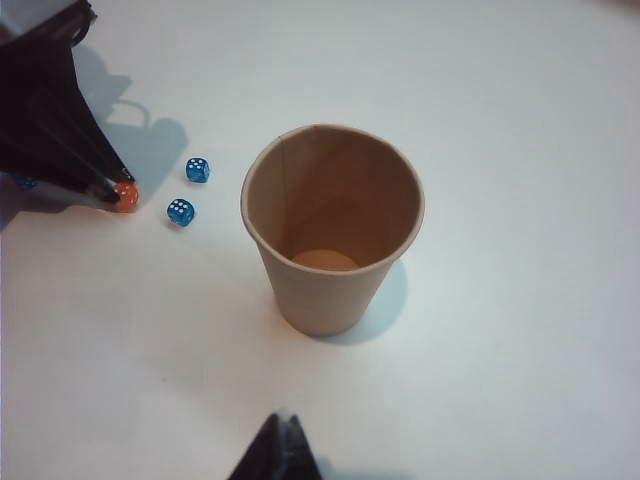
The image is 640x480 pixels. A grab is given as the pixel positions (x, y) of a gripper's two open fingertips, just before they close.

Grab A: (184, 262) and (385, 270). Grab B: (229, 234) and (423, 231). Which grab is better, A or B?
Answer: B

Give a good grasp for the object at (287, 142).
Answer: [[231, 216], [426, 237]]

